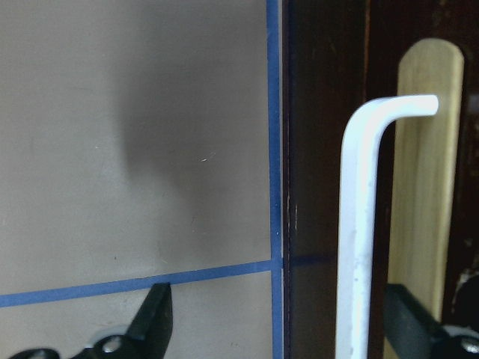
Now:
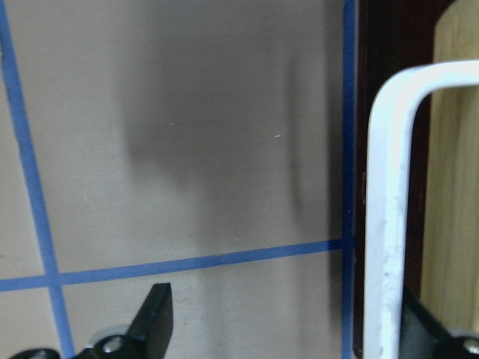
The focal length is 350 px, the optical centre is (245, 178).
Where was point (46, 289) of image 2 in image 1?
out of view
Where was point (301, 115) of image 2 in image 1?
[228, 141]
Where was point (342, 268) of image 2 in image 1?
[271, 289]
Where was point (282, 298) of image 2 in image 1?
[212, 317]
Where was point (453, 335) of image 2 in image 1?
on the gripper
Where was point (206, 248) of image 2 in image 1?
[134, 268]
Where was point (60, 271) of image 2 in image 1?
out of view
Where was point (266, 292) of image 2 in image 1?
[196, 312]
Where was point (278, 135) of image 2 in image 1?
[205, 160]
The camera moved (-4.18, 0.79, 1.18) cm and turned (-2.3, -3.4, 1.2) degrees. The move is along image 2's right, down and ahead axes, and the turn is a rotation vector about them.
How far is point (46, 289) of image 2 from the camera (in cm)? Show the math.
Same point in image 1: out of view, so can't triangulate
Depth by eye ≈ 27.3 cm
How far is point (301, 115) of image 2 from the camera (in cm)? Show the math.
Same point in image 1: (228, 141)
Lens distortion: small
With the camera's turn undone = (228, 141) rotated by (2.3, 3.4, -1.2) degrees = (248, 127)
Parallax in x = 248 - 301 = -53 px
Pixels from centre = 248 - 245 = 3 px
Depth = (focal length × move right - pixels from centre × move ahead) / parallax = (350 × (-4.18) - 3 × 1.18) / (-53) = (-1463 - 3.54) / (-53) = -1466.54 / (-53) = 27.7 cm
